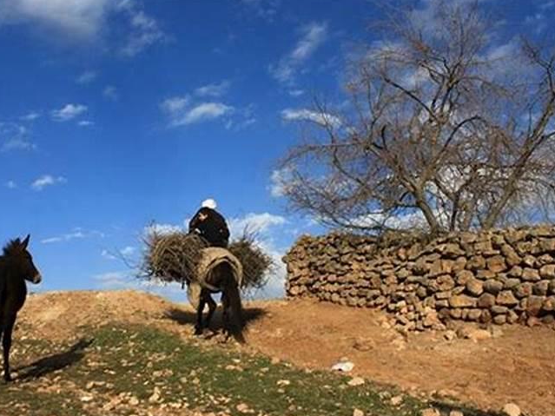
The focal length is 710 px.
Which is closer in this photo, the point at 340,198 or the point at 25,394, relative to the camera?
the point at 25,394

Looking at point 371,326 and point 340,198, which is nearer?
point 371,326

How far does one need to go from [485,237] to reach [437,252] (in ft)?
3.52

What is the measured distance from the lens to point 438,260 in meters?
14.6

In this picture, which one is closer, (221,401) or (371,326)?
(221,401)

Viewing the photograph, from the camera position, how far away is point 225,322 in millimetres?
13448

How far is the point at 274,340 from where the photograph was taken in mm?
13860

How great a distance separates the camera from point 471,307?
13.8 meters

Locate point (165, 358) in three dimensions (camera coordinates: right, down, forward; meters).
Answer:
(-1.93, 2.59, 12.14)

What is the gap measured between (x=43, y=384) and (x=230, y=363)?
9.61ft

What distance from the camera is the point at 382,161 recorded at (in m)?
17.1

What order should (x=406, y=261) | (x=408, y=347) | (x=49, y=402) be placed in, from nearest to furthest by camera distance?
1. (x=49, y=402)
2. (x=408, y=347)
3. (x=406, y=261)

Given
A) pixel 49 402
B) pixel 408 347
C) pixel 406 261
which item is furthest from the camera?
pixel 406 261

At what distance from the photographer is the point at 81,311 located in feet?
55.0

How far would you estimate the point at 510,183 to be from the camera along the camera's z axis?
16770 millimetres

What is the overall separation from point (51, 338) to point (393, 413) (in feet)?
29.0

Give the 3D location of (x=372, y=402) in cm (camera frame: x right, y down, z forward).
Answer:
(125, 257, 938)

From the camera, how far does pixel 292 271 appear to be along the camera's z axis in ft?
58.3

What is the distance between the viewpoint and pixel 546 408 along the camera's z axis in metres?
9.46

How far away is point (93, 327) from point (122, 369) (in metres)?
3.66

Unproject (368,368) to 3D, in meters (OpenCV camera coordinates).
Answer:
(1.51, 2.65, 11.73)

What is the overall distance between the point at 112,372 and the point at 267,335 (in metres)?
3.49

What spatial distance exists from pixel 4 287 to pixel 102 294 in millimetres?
7058
